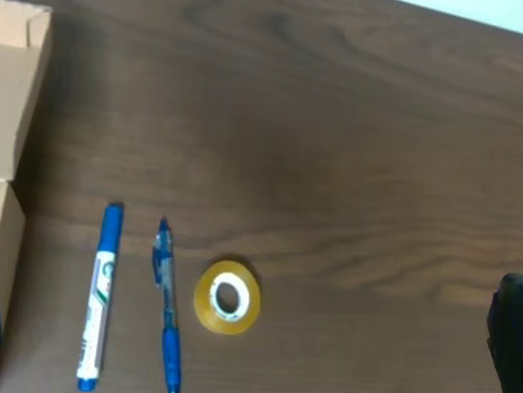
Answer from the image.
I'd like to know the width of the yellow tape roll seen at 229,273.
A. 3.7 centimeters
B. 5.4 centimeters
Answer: B. 5.4 centimeters
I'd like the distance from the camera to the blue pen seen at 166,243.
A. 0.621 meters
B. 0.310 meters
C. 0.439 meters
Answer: C. 0.439 meters
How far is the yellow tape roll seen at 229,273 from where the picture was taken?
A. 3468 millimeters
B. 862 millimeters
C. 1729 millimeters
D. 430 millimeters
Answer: D. 430 millimeters
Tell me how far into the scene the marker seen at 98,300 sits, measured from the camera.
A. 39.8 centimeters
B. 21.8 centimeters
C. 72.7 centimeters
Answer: A. 39.8 centimeters
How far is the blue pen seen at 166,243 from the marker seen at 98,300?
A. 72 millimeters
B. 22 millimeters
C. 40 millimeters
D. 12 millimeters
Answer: A. 72 millimeters
